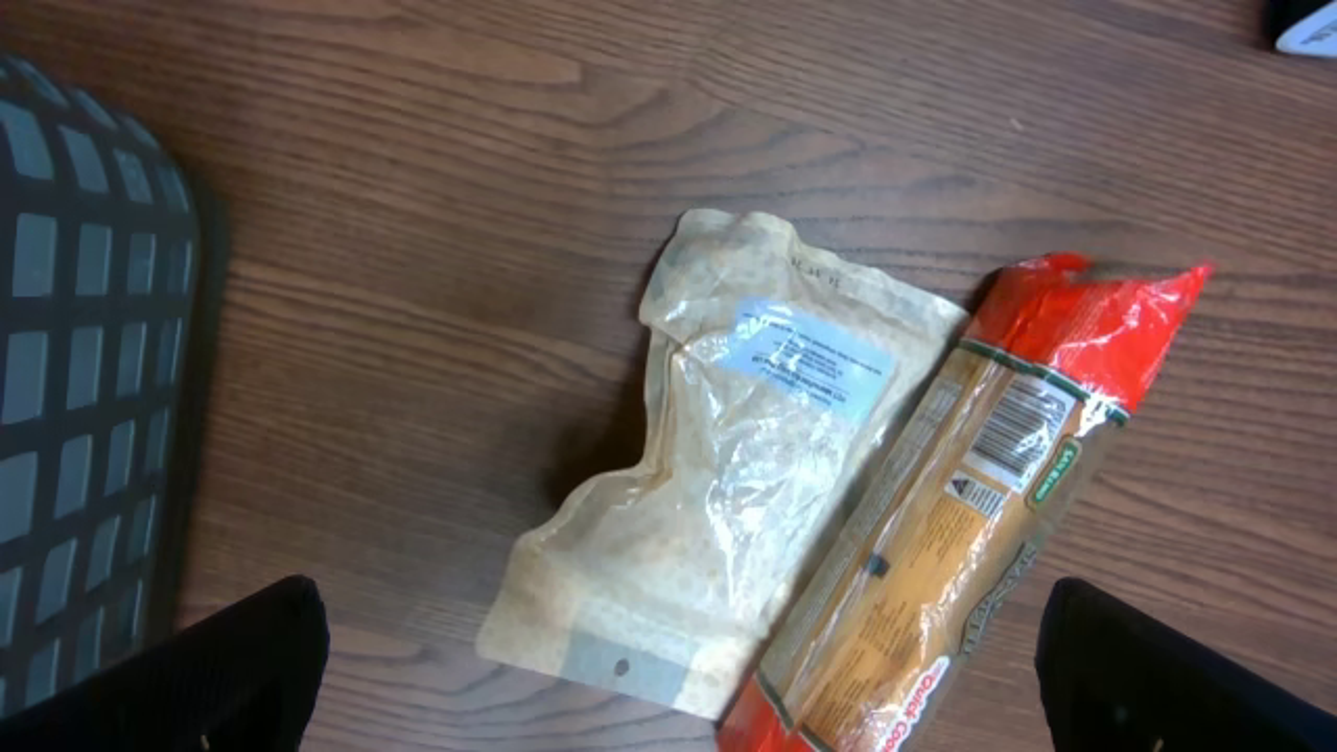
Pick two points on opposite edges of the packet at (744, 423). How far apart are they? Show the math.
Actual size ≈ 22.3 cm
Opposite edges: (611, 687), (831, 253)
Apparent size = √((831 - 611)² + (687 - 253)²) = 487 px
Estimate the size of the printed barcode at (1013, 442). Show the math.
Actual size ≈ 4.2 cm
Opposite edges: (993, 477), (1048, 386)
Apparent size = √((1048 - 993)² + (477 - 386)²) = 106 px
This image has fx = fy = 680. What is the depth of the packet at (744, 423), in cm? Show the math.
Depth = focal length · actual size / apparent size = 680 · 22.3 / 487 = 31.1 cm
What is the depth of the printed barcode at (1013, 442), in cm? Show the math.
Depth = focal length · actual size / apparent size = 680 · 4.2 / 106 = 26.9 cm
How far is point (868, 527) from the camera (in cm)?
30.3
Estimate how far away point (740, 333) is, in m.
0.282
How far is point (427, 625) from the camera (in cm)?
33.4
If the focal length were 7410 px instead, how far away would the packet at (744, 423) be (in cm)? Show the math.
Depth = focal length · actual size / apparent size = 7410 · 22.3 / 487 = 339.3 cm
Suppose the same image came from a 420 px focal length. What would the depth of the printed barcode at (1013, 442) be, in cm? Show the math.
Depth = focal length · actual size / apparent size = 420 · 4.2 / 106 = 16.6 cm
